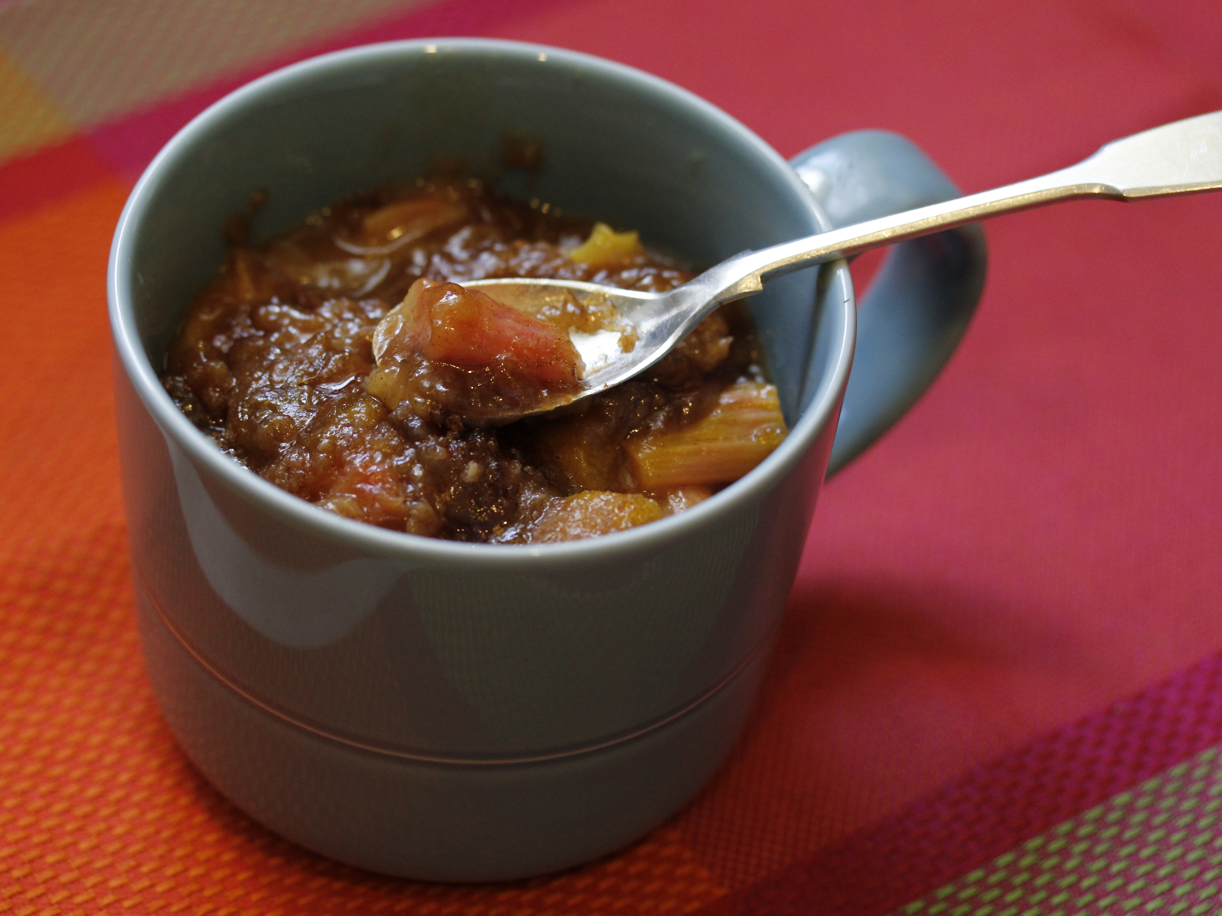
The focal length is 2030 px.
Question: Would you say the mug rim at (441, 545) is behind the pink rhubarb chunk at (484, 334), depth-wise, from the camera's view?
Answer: no

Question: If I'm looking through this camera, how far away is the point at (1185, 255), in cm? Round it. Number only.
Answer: 35

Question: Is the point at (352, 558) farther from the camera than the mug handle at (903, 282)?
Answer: no

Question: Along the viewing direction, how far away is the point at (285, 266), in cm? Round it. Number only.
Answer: 29

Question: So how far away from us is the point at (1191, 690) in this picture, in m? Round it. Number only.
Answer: 0.29

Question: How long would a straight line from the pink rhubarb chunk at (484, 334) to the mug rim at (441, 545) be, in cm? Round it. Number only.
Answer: 4

